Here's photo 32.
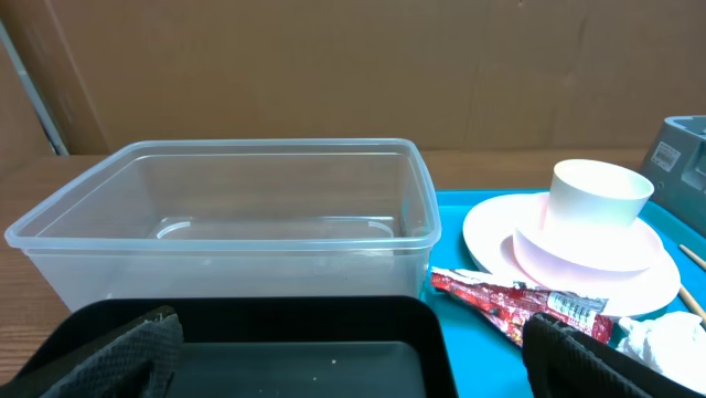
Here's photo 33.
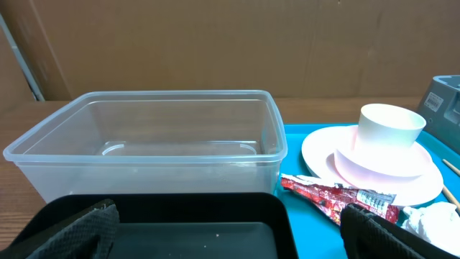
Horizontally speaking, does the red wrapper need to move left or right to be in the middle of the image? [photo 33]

left

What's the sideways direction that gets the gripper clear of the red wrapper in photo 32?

left

